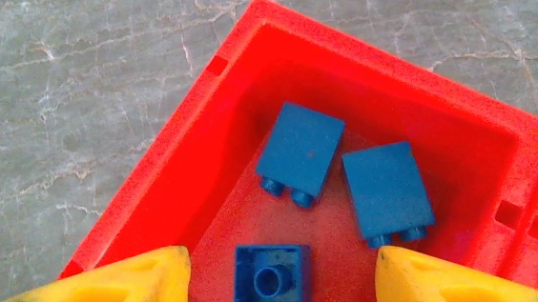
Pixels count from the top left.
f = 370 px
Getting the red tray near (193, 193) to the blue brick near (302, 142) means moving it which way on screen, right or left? right
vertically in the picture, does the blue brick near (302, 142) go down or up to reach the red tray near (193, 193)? down
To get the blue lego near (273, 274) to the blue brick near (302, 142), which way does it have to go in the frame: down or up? up
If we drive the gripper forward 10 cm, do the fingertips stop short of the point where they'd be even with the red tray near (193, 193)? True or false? false
